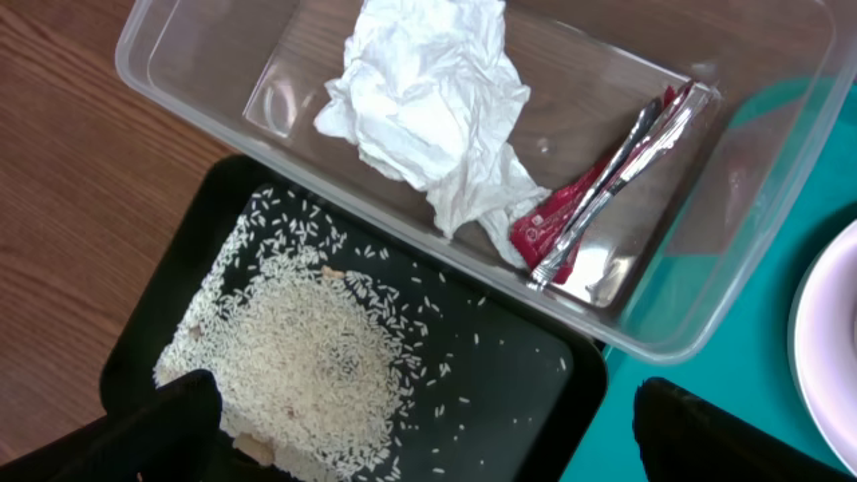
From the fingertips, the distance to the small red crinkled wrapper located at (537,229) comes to 18.5cm.
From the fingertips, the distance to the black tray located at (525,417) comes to 20.6cm.
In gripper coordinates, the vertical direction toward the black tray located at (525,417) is down.
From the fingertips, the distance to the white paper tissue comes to 21.2cm.
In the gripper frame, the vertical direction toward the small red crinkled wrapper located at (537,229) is down.
